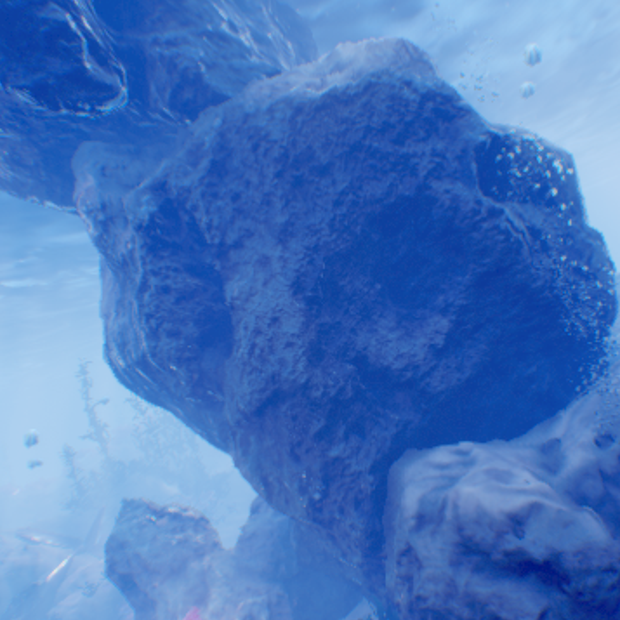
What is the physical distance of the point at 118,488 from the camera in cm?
2824

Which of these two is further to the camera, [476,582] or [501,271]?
[501,271]

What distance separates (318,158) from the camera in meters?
8.99

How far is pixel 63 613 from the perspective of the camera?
17367 millimetres

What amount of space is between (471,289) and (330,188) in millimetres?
2854

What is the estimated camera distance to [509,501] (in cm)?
667

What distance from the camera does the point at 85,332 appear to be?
158ft

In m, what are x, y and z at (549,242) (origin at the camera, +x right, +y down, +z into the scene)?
(4.08, -1.13, 9.17)

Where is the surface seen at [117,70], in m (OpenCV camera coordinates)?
(-2.87, -3.60, 8.86)

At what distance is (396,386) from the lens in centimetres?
921

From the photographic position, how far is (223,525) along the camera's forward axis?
25498mm

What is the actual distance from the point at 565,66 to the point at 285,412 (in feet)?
68.1

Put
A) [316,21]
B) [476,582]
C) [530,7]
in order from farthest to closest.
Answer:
1. [530,7]
2. [316,21]
3. [476,582]

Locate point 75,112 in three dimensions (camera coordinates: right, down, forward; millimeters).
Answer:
(-3402, -2885, 8635)

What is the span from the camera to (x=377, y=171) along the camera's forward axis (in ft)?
29.5

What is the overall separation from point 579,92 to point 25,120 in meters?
25.6

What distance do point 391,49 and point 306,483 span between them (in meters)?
7.18

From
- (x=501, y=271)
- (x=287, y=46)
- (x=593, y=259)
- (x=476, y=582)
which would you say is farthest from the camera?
(x=287, y=46)

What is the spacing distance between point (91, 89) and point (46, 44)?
2.40ft

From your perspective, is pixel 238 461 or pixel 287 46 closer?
pixel 238 461

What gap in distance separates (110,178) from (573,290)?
864cm

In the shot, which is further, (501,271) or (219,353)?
(219,353)

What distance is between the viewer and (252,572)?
11.4 m
